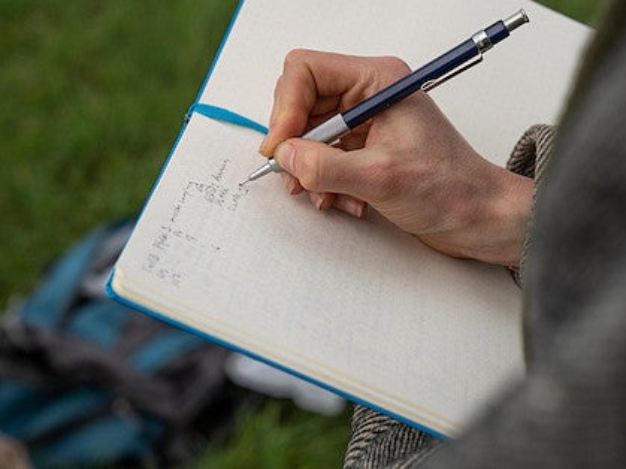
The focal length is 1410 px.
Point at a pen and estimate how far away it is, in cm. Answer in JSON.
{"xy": [408, 84], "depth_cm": 56.1}
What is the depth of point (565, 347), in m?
0.346
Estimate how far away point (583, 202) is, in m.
0.355
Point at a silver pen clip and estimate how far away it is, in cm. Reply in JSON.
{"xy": [466, 64], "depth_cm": 57.5}
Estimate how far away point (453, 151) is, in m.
0.569
